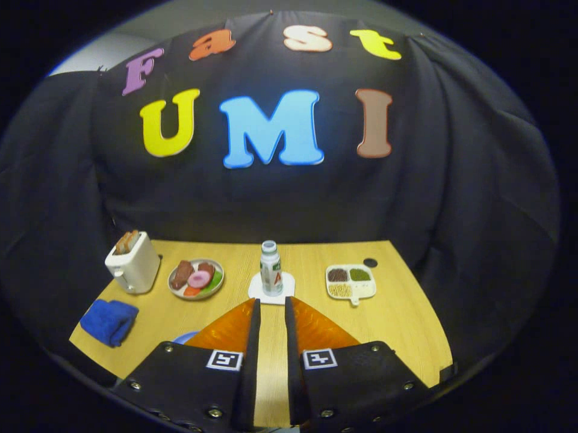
Q: which is deeper the bottle located at [271, 267] or the spot at pixel [122, 181]
A: The spot at pixel [122, 181].
Q: Looking at this photo, what's the depth of the toaster located at [133, 262] in cm?
A: About 44.7 cm.
Q: Tell me the distance from the viewpoint to the spot at pixel [144, 113]. (in cm)
A: About 56.6 cm.
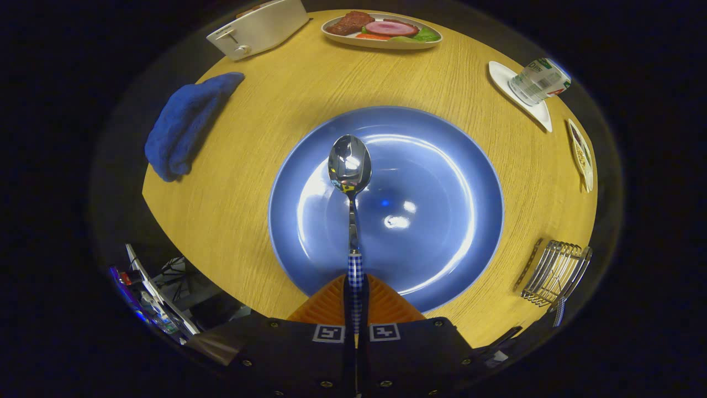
Q: which is deeper the blue plate located at [442, 221] or the spoon located at [350, 172]
A: The blue plate.
Q: Looking at this photo, what's the depth of the spot at pixel [306, 165] in cm?
A: About 14.5 cm.
Q: Tell me the distance from the viewpoint to the spot at pixel [499, 217]. (in cm)
A: About 12.9 cm.
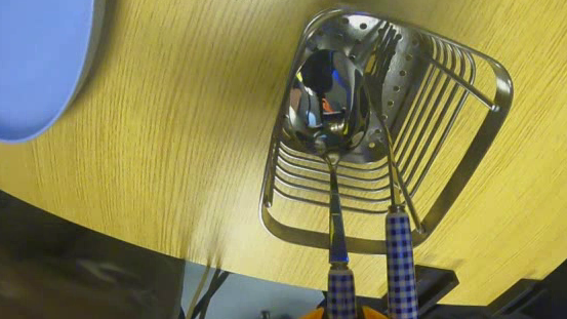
Q: which is deeper the spoon located at [326, 101] or the fork located at [401, 270]
A: The spoon.
Q: Looking at this photo, what's the depth of the spot at pixel [320, 29] in cm?
A: About 17.7 cm.
Q: Tell me the distance from the viewpoint to the spot at pixel [217, 124]. (in cm)
A: About 22.0 cm.
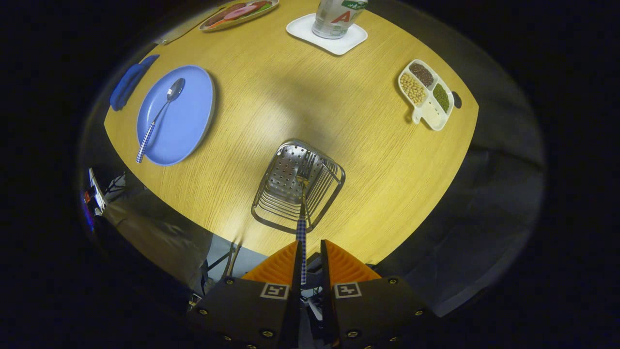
Q: which is deeper the spot at pixel [242, 207] or the spot at pixel [302, 87]
A: The spot at pixel [242, 207].
Q: Looking at this photo, what's the depth of the holder located at [298, 187] in cm?
A: About 25.8 cm.
Q: Tell me the distance from the viewpoint to the spot at pixel [418, 199]. (in cm)
A: About 30.4 cm.
